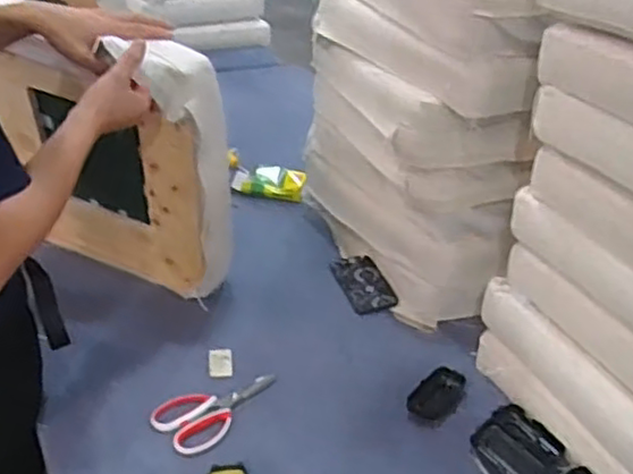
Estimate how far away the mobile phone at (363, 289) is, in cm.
135.4
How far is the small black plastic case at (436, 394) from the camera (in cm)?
112.5
